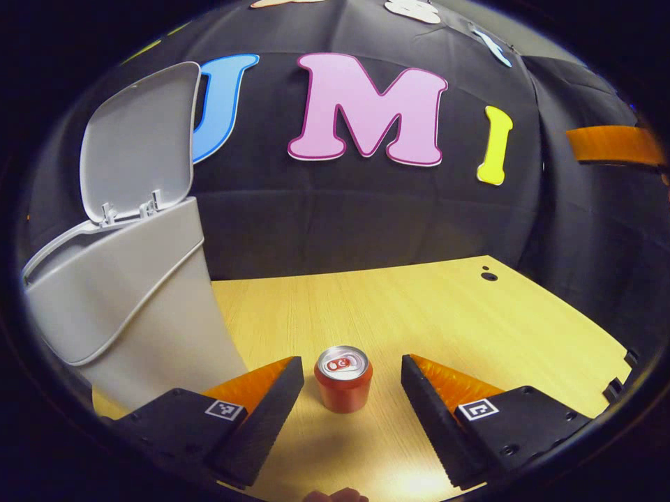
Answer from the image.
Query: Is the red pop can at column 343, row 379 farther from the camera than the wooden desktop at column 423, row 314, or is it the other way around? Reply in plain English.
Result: Out of the red pop can at column 343, row 379 and the wooden desktop at column 423, row 314, the one further from the camera is the wooden desktop.
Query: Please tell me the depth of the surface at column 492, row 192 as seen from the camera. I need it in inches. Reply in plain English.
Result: The surface at column 492, row 192 appears at a camera distance of 21.3 inches.
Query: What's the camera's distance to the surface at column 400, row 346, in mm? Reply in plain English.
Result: The camera sees the surface at column 400, row 346 at a depth of 352 millimetres.
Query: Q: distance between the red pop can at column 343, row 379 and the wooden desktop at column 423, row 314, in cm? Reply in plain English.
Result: The distance from the red pop can at column 343, row 379 to the wooden desktop at column 423, row 314 is 31.2 centimetres.
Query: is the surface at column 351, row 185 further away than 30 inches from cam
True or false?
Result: false
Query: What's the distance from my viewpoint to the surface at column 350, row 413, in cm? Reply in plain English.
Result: The range from the camera to the surface at column 350, row 413 is 22.7 centimetres.
